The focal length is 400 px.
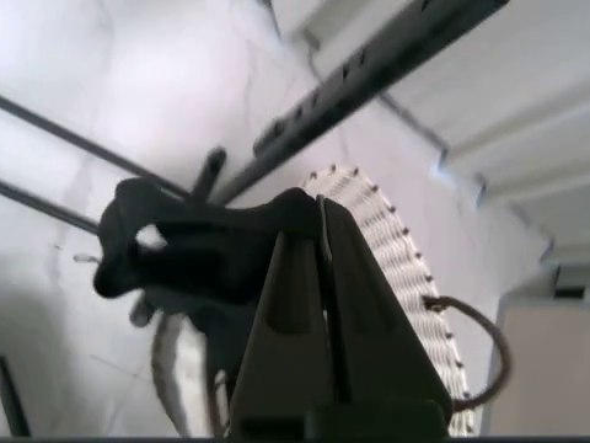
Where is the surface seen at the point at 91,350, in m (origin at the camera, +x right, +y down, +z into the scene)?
(-0.373, 0.235, 0.712)

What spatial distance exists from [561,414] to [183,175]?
3.592 ft

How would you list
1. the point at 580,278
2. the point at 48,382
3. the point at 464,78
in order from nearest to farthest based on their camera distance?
the point at 48,382 < the point at 464,78 < the point at 580,278

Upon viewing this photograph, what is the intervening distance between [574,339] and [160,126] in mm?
1175

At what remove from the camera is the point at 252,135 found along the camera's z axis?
0.953 meters

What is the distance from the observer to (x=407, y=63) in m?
0.251

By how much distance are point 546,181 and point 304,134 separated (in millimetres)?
1058

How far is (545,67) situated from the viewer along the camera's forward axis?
0.892 meters

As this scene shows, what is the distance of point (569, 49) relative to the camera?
83.9 cm

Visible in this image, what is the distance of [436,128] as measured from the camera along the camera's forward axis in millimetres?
1191

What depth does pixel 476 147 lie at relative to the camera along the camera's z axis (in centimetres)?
114.0

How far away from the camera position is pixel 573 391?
101.6 cm

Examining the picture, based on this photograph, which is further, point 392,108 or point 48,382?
point 392,108

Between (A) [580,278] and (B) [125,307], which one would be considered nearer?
(B) [125,307]

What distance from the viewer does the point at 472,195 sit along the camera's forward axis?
1308mm

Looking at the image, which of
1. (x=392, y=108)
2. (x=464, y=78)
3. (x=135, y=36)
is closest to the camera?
(x=135, y=36)

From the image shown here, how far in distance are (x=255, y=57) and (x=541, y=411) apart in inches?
46.33

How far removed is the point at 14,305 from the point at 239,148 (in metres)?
0.544

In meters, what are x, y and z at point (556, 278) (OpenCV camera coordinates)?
(0.925, 0.203, 1.431)

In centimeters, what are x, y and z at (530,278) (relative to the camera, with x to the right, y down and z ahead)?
(80.5, 19.6, 138.2)

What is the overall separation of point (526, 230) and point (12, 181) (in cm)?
150.5

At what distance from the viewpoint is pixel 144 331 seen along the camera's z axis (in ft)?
2.496

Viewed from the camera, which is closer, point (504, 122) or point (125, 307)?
point (125, 307)
